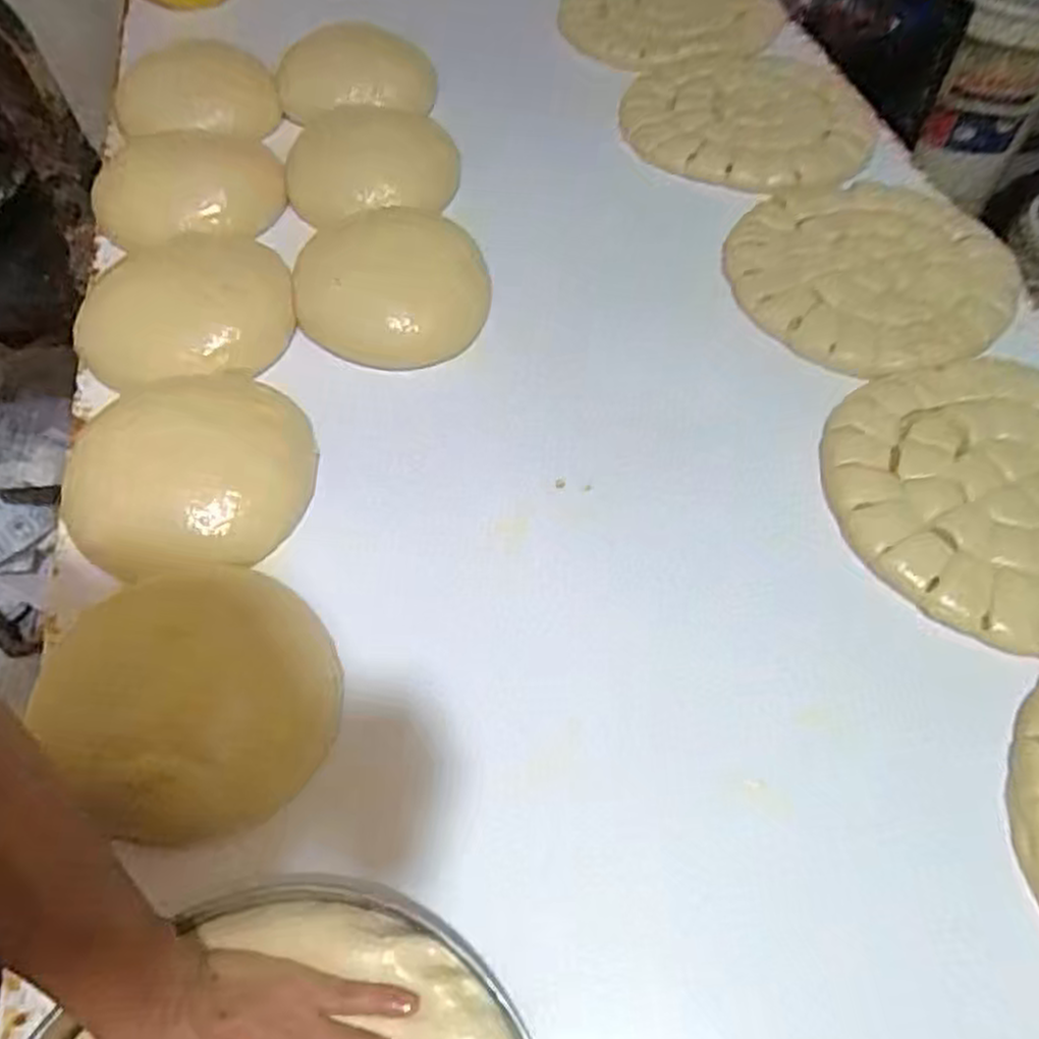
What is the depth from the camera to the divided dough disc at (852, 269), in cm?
80.6
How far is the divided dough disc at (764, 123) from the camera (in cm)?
95.7
